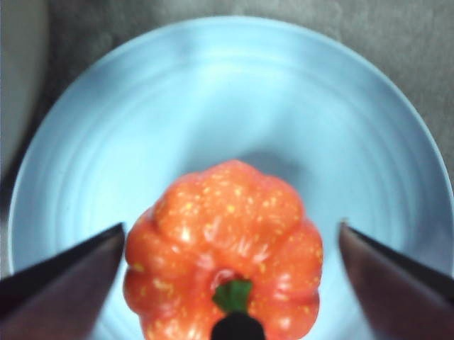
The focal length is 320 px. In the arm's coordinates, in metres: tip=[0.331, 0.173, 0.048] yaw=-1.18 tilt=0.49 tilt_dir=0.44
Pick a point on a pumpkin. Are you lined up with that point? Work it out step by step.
Pumpkin: at (227, 255)
Spot straight below the gripper: (232, 230)
Offset right in the picture ≈ -0.002 m
Offset up in the picture ≈ -0.007 m
Picture right, in the arm's axes = (cos(yaw), sin(yaw)) = (cos(-1.18), sin(-1.18)) = (0.381, -0.925)
Picture up, in the arm's axes = (-sin(yaw), cos(yaw)) = (0.925, 0.381)
Move = offset right × picture right + offset up × picture up = -0.002 × (0.381, -0.925) + (-0.007) × (0.925, 0.381) = (-0.007, -0.001) m
Target = tip + move = (0.331, 0.173) + (-0.007, -0.001) = (0.324, 0.172) m
Length of the move = √((-0.007)² + (-0.001)²) = 0.007 m
Lined up (within 0.02 m)? 0.007 < 0.02, so yes
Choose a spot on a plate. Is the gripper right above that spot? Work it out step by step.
Plate: at (227, 92)
Spot straight below the gripper: (232, 230)
Offset right in the picture ≈ -0.004 m
Offset up in the picture ≈ 0.071 m
Picture right, in the arm's axes = (cos(yaw), sin(yaw)) = (cos(-1.18), sin(-1.18)) = (0.381, -0.925)
Picture up, in the arm's axes = (-sin(yaw), cos(yaw)) = (0.925, 0.381)
Move = offset right × picture right + offset up × picture up = -0.004 × (0.381, -0.925) + 0.071 × (0.925, 0.381) = (0.064, 0.031) m
Target = tip + move = (0.331, 0.173) + (0.064, 0.031) = (0.395, 0.204) m
Length of the move = √(0.064² + 0.031²) = 0.071 m
Lined up (within 0.02 m)? 0.071 ≥ 0.02, so no
